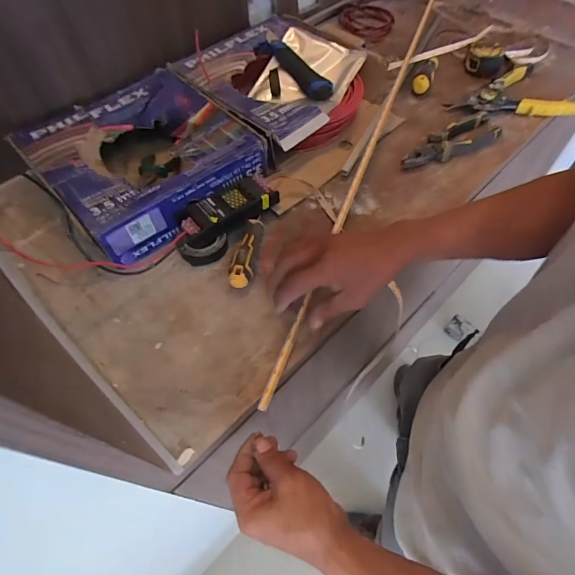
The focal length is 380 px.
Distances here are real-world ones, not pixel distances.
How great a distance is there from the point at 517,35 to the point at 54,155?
95.6cm

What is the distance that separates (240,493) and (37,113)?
2.039ft

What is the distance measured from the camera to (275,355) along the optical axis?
0.451 m

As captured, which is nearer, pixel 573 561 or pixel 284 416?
pixel 573 561

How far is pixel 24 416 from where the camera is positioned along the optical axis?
606mm

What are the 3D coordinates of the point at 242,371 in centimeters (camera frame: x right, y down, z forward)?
(-5.2, 9.9, 44.2)

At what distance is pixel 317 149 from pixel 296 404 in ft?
1.666

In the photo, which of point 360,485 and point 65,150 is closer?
point 65,150

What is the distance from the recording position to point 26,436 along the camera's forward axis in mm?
600

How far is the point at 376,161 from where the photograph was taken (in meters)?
0.632

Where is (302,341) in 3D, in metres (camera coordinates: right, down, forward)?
(0.018, 0.066, 0.456)

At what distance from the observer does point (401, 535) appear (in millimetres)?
463

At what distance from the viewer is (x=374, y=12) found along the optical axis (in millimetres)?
886

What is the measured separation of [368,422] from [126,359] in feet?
3.485

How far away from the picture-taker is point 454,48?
2.472 feet

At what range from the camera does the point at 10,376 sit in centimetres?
61.2

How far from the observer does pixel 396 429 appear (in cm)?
130.0

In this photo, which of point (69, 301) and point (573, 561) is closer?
point (573, 561)

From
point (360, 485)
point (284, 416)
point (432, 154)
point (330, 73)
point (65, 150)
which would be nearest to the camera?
point (65, 150)

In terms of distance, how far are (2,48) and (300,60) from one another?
43.9 cm

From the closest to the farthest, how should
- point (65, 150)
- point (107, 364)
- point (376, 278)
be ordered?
point (376, 278) → point (107, 364) → point (65, 150)

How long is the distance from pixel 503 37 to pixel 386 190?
565mm

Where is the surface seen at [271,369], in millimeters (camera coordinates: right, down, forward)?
(-19, 97, 441)
